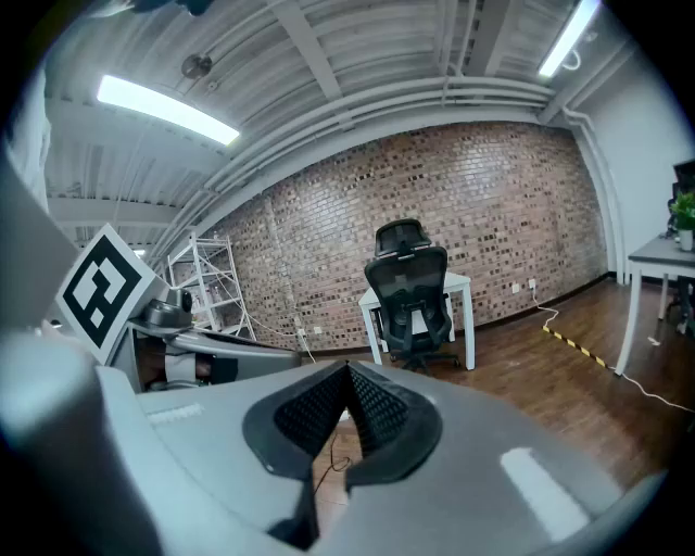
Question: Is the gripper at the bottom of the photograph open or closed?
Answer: The gripper appears to be closed or nearly so, as the tips of its two black textured fingers meet.

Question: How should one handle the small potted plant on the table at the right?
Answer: It should be held gently by its pot and kept upright, so that the leaves are not crushed.

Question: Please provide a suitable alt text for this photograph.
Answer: A fisheye view past a gripper shows an office with a brick wall, a wooden floor, white tables and a black mesh chair.

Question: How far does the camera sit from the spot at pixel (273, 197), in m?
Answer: 1.9 m.

